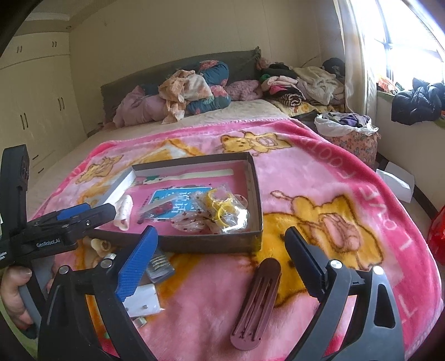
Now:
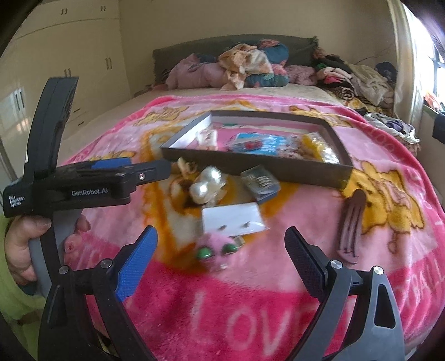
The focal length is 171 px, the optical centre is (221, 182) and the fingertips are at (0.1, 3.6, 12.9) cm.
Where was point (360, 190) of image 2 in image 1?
[270, 259]
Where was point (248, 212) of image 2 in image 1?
[147, 293]
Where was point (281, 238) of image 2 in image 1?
[177, 318]
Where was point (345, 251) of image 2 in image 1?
[241, 335]
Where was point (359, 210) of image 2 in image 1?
[270, 282]
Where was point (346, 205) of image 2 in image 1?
[254, 276]
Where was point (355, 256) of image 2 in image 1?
[254, 340]
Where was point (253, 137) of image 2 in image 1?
[167, 195]
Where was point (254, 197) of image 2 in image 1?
[150, 279]
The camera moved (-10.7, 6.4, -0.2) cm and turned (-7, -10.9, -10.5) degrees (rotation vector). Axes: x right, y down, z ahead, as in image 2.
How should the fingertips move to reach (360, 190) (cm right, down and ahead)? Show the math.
Same point in image 1: (270, 259)
Lens distortion: too large to triangulate
Depth: about 16.4 cm
Right of the camera: about 17.8 cm
Down from the camera: about 1.0 cm
From the fingertips = (right, down, depth) - fingertips = (17.8, 1.0, 16.4) - (0.1, 3.6, 12.9) = (17.7, -2.6, 3.5) cm
If I closed now, would that point be between the fingertips? no
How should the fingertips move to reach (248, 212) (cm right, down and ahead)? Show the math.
Same point in image 1: (147, 293)
Lens distortion: too large to triangulate
Depth: about 18.9 cm
Right of the camera = (x - centre x) * depth / focal length = (248 - 221) * 18.9 / 171 = 3.0 cm
Down from the camera = (y - centre y) * depth / focal length = (212 - 182) * 18.9 / 171 = 3.3 cm
From the fingertips = (right, down, depth) - fingertips = (3.0, 3.3, 18.9) - (0.1, 3.6, 12.9) = (2.9, -0.3, 6.0) cm
If I closed now, would that point be between the fingertips? no
